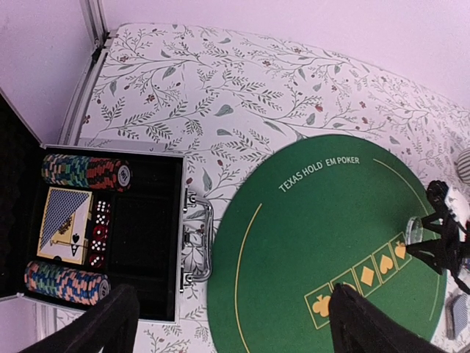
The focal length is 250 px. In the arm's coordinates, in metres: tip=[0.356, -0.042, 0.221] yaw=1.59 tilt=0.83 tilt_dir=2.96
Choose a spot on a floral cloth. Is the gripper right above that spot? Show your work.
Floral cloth: pixel (221, 97)
Spot straight below the gripper: (199, 276)
Offset right in the image ≈ 0.025 m
Offset up in the image ≈ 0.266 m
Image right, in the arm's axes = (cos(yaw), sin(yaw)) = (cos(1.59), sin(1.59)) = (-0.019, 1.000)
Image up, in the arm's axes = (-sin(yaw), cos(yaw)) = (-1.000, -0.019)
Move = offset right × image right + offset up × image up = 0.025 × (-0.019, 1.000) + 0.266 × (-1.000, -0.019) = (-0.266, 0.020) m
Goal = tip + move = (0.356, -0.042) + (-0.266, 0.020) = (0.090, -0.022) m
Length of the move = √((-0.266)² + 0.020²) = 0.267 m
Lined up (within 0.02 m)? 0.267 ≥ 0.02, so no
